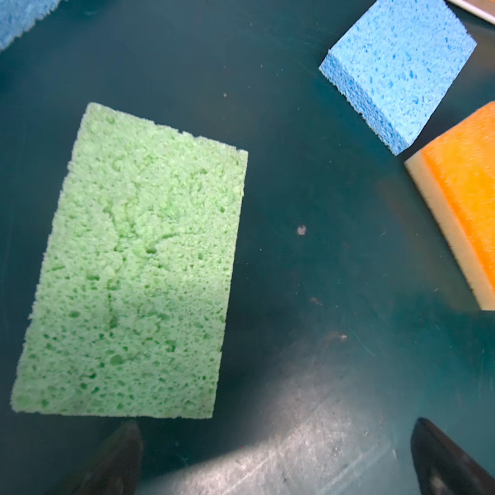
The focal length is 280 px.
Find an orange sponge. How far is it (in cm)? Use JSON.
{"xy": [469, 170], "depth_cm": 17.9}
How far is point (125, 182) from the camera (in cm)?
11.2
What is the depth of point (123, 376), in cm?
10.3
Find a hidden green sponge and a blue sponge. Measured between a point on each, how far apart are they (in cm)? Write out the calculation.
Hidden green sponge: pixel (125, 332), depth ~ 10.6 cm
Blue sponge: pixel (394, 64), depth ~ 17.8 cm
Difference across the image ~ 19.7 cm
Depth difference = 17.8 - 10.6 = 7.2 cm
Distance = sqrt(difference across the image**2 + depth difference**2) = sqrt(19.7**2 + 7.2**2) = 21.0 cm
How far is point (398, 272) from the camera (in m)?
0.176
